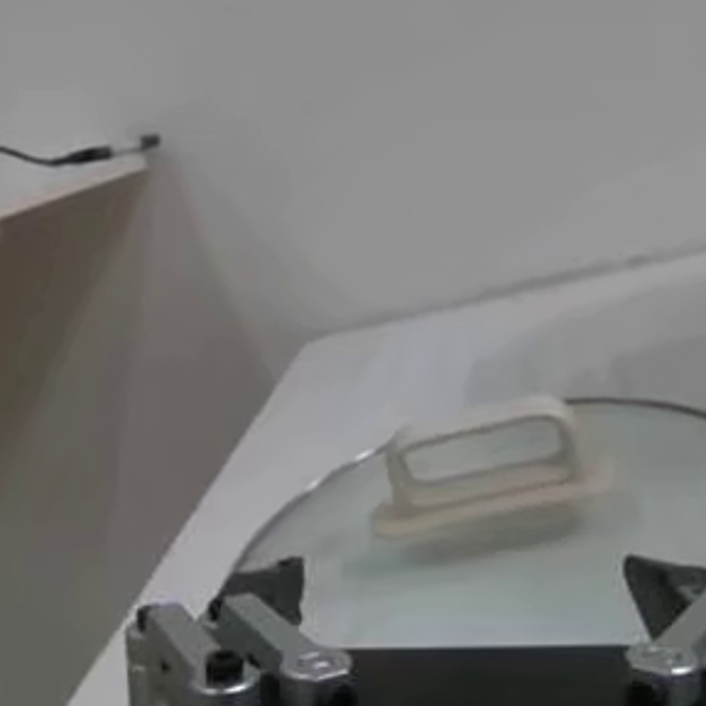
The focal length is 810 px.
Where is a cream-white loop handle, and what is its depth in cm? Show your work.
Pixel: (420, 496)
Edge pixels: (388, 472), (578, 435)
Size in the image = sqrt((578 - 388)^2 + (472 - 435)^2) = 194 px
Actual size ≈ 9.0 cm
Depth = focal length * actual size / size in the image = 810 * 9.0 / 194 = 37.6 cm
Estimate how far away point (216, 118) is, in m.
0.72
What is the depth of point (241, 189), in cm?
74.1
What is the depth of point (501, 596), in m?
0.35
